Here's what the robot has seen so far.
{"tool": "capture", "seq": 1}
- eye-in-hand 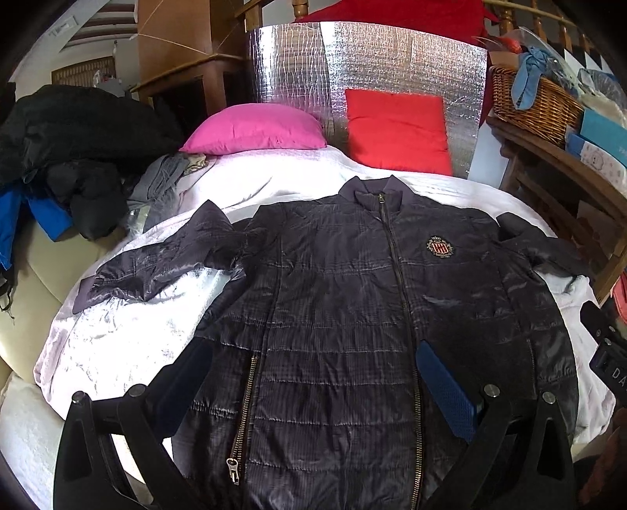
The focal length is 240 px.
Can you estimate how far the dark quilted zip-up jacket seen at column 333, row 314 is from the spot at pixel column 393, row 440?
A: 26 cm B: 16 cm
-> B
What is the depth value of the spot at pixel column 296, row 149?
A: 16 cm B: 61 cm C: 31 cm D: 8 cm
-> B
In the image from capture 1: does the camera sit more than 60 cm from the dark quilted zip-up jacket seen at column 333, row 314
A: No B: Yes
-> A
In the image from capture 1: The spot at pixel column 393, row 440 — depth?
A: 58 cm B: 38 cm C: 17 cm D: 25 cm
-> C
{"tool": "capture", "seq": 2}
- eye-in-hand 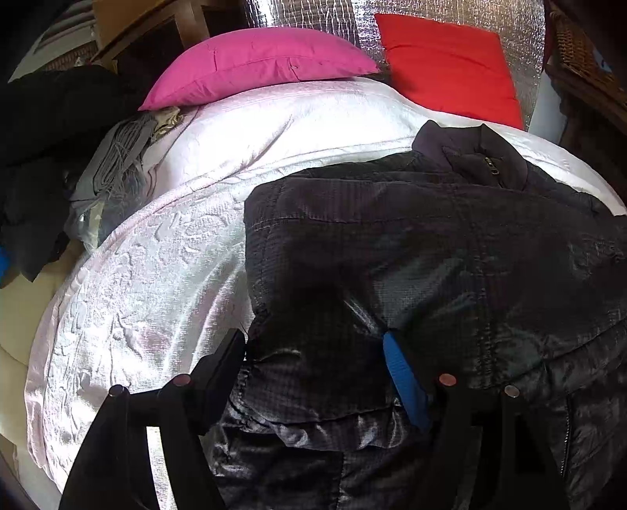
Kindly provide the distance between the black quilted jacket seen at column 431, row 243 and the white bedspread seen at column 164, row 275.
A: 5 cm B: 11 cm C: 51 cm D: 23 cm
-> D
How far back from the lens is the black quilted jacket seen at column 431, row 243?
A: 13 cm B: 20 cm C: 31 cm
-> A
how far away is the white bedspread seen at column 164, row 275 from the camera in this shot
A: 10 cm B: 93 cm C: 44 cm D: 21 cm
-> D
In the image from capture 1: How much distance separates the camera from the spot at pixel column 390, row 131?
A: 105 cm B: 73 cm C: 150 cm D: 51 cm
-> B
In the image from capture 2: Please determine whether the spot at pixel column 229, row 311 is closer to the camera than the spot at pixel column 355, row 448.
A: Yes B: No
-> B
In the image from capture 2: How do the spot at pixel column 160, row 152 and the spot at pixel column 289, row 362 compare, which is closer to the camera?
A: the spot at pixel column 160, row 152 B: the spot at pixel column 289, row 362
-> B
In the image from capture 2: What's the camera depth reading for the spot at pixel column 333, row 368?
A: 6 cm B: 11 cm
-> B
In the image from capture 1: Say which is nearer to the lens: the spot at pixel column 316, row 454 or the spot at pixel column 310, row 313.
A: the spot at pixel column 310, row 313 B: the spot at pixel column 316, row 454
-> B
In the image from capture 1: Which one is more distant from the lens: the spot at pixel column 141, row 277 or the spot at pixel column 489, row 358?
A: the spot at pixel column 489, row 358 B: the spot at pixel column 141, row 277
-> B
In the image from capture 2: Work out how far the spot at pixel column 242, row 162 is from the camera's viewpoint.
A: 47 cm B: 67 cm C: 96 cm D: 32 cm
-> D
